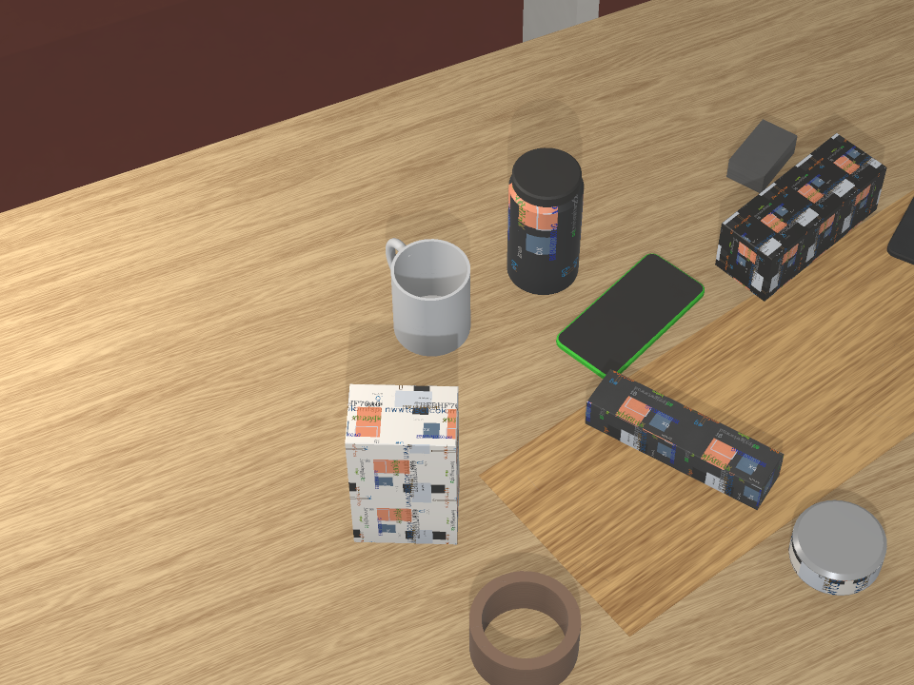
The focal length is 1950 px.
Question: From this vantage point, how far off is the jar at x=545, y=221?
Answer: 1.88 m

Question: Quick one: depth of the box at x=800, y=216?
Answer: 1.95 m

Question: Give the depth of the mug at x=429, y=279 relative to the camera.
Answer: 1.96 m

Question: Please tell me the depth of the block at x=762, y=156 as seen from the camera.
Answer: 2.06 m

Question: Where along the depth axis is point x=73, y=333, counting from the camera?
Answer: 1.96 m

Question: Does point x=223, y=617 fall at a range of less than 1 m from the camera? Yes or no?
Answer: No

